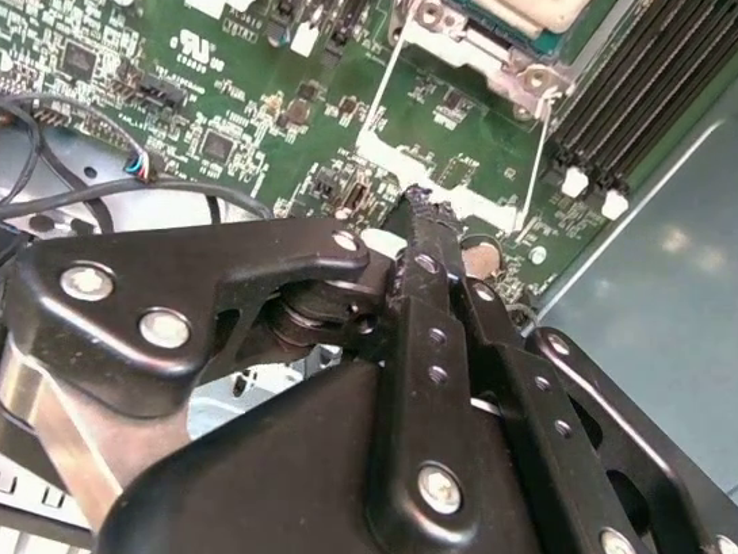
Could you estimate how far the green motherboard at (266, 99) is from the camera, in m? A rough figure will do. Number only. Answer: 0.21
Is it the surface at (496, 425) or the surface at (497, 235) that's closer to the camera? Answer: surface at (496, 425)
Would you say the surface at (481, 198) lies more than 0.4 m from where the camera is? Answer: Nope
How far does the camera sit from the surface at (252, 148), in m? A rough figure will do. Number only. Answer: 0.22
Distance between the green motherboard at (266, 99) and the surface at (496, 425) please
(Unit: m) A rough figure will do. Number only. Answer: 0.16
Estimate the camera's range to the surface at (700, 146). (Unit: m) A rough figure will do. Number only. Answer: 0.20
